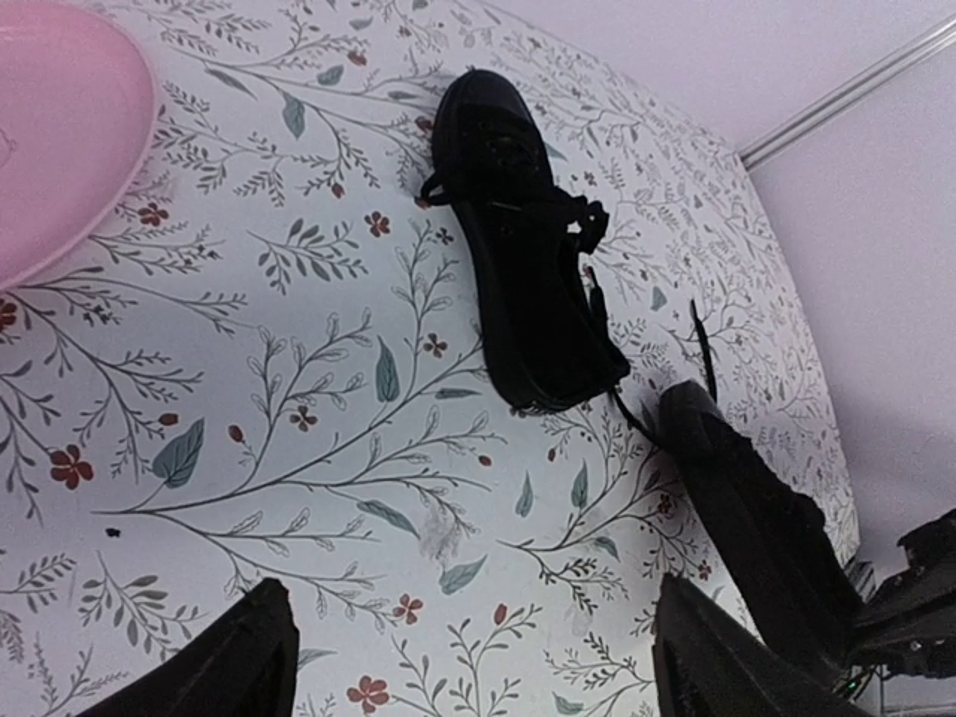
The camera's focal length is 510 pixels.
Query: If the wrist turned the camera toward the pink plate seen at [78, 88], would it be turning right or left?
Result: left
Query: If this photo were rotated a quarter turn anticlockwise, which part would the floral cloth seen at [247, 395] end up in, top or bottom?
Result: bottom
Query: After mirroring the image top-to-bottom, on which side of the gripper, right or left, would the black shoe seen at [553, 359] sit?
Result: right
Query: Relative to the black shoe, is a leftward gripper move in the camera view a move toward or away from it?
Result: away from
